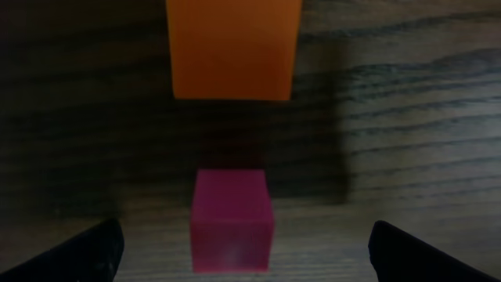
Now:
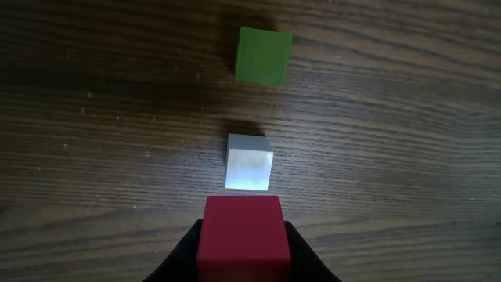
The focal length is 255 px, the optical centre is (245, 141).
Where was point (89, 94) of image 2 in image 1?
out of view
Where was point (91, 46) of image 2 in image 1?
out of view
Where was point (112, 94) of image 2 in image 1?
out of view
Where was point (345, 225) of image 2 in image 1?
out of view
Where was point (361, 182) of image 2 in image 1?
out of view
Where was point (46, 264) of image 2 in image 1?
out of view
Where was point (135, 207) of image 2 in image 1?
out of view
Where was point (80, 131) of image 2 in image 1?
out of view
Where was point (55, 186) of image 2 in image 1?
out of view
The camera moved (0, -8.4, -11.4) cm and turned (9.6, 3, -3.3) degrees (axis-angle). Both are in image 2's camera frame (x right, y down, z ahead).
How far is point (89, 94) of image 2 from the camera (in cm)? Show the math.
Same point in image 1: out of view, so can't triangulate
Estimated depth ≈ 14.9 cm
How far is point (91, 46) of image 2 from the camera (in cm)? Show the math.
Same point in image 1: out of view, so can't triangulate
Estimated depth ≈ 14.1 cm
